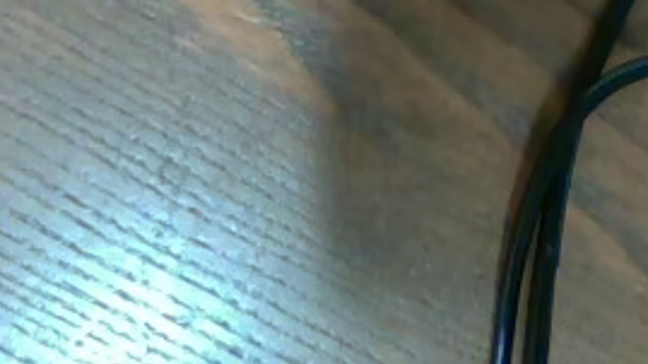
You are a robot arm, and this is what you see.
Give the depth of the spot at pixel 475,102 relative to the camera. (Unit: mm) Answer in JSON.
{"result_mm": 154}
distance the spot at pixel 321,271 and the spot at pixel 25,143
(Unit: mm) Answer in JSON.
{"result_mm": 63}
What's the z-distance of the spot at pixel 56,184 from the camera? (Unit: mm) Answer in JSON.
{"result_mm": 159}
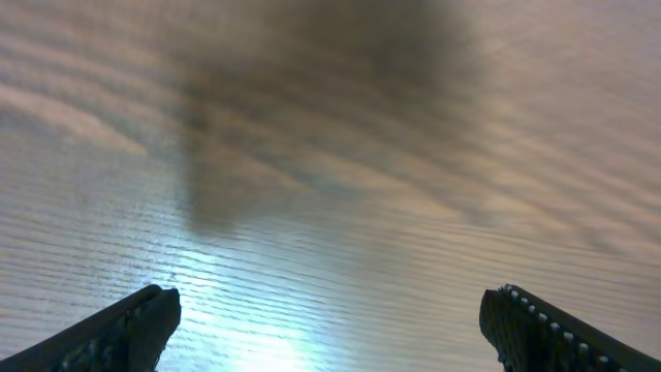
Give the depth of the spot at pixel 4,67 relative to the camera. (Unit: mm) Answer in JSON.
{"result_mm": 137}
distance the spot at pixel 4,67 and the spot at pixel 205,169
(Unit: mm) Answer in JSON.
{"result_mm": 88}
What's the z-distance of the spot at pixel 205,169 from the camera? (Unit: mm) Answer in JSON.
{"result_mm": 157}
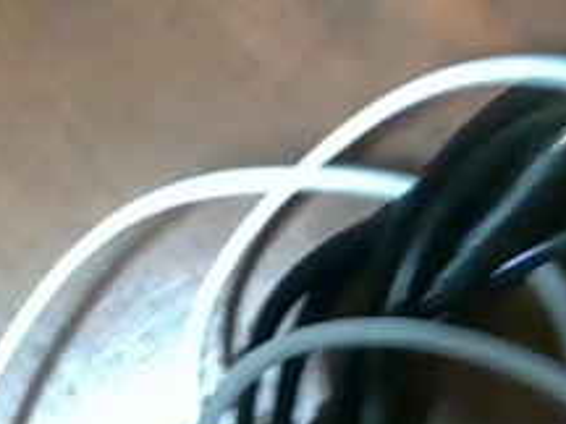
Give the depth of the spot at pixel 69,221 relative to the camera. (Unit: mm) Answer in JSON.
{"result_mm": 157}
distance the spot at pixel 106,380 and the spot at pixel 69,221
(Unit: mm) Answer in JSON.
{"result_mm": 30}
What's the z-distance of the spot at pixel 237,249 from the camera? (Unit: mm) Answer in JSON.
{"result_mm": 146}
